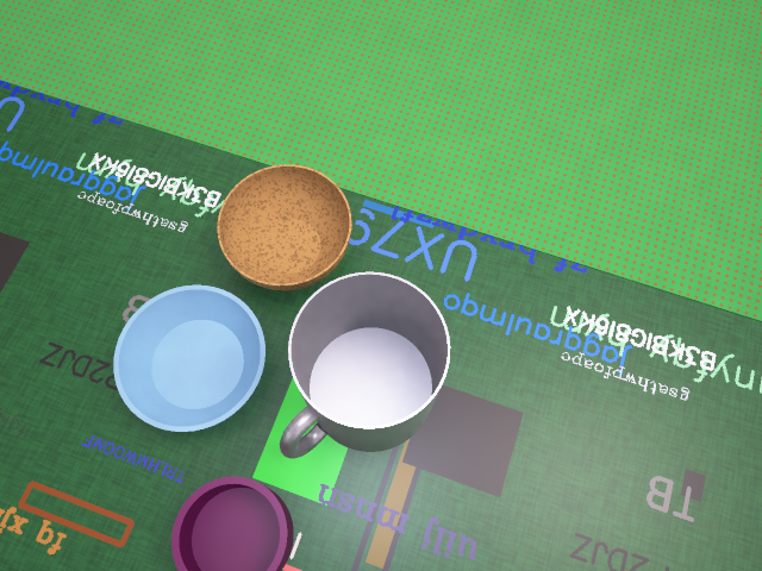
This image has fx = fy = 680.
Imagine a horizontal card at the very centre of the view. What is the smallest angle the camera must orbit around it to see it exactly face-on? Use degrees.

21°.

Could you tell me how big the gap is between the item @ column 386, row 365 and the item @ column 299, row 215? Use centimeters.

3.2 centimetres.

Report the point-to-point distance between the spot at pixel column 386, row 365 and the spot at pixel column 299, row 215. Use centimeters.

13.2 centimetres.

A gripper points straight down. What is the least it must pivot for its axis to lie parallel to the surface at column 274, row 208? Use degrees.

48°.

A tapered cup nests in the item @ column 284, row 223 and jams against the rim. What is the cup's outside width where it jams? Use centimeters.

8.9 centimetres.

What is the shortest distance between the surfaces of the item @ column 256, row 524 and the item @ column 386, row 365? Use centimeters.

2.3 centimetres.

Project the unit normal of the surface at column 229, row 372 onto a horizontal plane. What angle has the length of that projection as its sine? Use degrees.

0°.

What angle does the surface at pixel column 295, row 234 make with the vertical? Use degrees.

90°.

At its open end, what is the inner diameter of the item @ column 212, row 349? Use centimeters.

9.3 centimetres.

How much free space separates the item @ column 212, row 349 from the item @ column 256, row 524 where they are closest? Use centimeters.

3.4 centimetres.

